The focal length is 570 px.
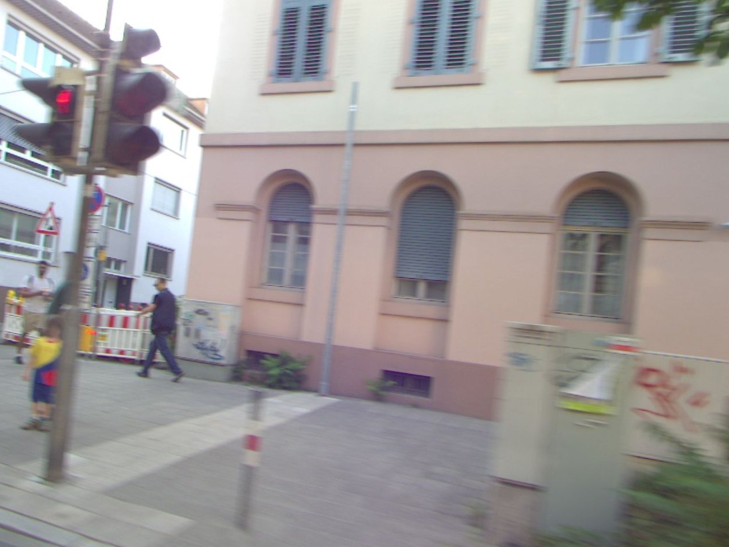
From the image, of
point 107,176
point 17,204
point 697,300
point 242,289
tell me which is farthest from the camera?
point 17,204

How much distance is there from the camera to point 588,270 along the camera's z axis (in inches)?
381

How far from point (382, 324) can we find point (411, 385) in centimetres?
116

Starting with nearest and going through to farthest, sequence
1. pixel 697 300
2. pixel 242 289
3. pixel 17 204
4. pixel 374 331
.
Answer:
pixel 697 300 → pixel 374 331 → pixel 242 289 → pixel 17 204

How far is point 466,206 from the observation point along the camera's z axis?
978 cm

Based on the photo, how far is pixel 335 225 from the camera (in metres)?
10.4

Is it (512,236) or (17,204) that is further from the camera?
(17,204)

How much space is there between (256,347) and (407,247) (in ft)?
10.8

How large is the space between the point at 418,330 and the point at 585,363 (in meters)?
6.09

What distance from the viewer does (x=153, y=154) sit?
14.7 ft

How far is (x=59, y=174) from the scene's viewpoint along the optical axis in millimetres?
4382

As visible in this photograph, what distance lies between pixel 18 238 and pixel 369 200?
1880cm

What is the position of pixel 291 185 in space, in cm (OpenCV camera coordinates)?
(-145, -163, 1114)

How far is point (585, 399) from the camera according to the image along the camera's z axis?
3.99m

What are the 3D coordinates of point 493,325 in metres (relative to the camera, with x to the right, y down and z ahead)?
(2.07, 0.83, 9.46)

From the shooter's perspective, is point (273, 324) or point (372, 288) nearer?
point (372, 288)

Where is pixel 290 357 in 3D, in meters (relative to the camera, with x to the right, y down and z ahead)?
(-1.36, 1.47, 10.26)

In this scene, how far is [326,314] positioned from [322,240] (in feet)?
4.28

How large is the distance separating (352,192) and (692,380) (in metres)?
6.04

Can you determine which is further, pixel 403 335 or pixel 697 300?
pixel 403 335

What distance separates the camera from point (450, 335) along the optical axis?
9689 mm

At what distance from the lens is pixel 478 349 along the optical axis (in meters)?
9.51

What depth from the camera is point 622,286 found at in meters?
9.63
